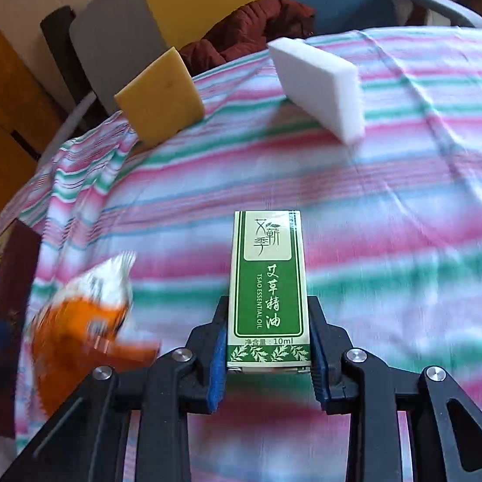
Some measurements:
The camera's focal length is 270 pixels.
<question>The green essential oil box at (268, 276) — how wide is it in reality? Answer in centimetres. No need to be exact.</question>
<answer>3 cm</answer>
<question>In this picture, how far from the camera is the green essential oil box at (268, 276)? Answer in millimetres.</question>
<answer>106 mm</answer>
